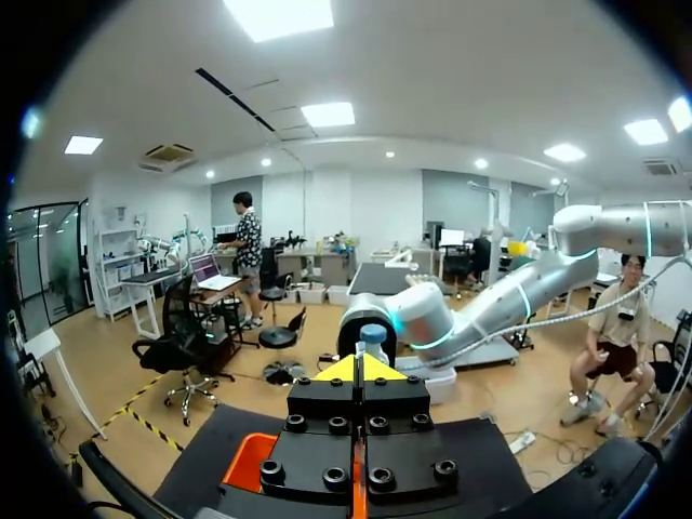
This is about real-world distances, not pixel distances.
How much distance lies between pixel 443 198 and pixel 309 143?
3162 millimetres

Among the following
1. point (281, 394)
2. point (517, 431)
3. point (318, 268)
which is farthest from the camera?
point (318, 268)

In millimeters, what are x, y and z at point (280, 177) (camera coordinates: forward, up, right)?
(4854, 2159, -1778)

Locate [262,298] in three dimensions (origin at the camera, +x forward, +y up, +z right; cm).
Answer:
(221.2, -29.6, -97.2)

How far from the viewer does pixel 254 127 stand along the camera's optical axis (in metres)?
2.442

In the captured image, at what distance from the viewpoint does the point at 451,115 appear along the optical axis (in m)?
2.178

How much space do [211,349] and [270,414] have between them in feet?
3.402

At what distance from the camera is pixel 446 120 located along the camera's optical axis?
2.353 metres

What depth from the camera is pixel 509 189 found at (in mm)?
4552

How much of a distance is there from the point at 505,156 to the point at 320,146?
10.260 ft

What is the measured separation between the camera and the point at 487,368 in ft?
5.528

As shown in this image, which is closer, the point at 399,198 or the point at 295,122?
the point at 295,122

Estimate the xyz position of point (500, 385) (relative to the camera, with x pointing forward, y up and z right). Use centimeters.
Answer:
(142.0, -93.2, 115.8)

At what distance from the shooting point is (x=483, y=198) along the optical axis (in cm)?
466.5

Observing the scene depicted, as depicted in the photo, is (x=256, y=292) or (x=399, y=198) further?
(x=399, y=198)

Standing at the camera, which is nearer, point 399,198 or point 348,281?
point 348,281

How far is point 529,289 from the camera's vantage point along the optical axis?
1.148ft

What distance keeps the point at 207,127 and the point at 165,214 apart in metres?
2.697

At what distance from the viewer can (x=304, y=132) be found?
288.7 centimetres

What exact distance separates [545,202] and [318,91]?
20.045 feet

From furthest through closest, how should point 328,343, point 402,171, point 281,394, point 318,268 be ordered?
point 402,171, point 318,268, point 328,343, point 281,394

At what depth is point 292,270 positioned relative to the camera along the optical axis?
140.83 inches

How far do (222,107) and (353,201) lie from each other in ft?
11.133
